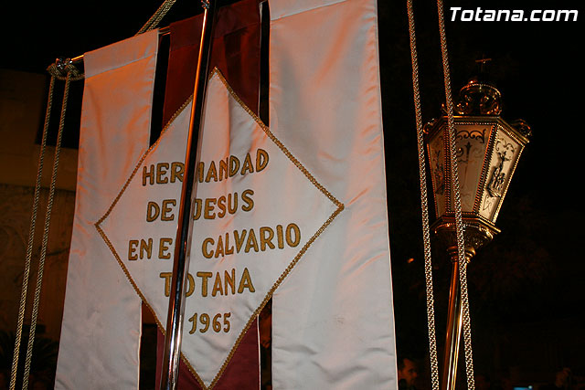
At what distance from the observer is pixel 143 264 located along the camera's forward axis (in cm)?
207

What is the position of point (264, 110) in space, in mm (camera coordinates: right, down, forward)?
(-258, -778, 4863)

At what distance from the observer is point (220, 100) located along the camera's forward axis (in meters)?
2.12

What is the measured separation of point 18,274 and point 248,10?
24.7 ft

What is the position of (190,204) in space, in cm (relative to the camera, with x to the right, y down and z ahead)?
(-31, 3, 158)

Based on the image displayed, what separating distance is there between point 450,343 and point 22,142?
8010 mm

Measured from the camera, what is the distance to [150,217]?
6.96 ft

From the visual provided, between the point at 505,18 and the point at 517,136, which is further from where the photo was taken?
the point at 505,18

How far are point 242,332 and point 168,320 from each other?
411 mm

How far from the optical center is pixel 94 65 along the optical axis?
255 centimetres

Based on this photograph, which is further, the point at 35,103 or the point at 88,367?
the point at 35,103

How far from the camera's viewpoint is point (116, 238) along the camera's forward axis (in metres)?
2.18

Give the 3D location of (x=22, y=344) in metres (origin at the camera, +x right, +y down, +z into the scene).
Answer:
(-3.72, 2.07, 7.25)

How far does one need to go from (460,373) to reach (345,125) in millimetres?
7122

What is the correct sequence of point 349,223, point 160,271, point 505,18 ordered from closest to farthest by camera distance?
point 349,223 < point 160,271 < point 505,18

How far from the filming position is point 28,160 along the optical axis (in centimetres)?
834

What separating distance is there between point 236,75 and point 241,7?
288 millimetres

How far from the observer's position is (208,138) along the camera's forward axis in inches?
83.0

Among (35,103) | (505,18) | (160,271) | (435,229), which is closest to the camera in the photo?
(160,271)

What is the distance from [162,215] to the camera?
6.89 ft

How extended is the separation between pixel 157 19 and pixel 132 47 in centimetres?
20

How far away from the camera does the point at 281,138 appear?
192 cm

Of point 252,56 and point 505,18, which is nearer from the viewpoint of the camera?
point 252,56
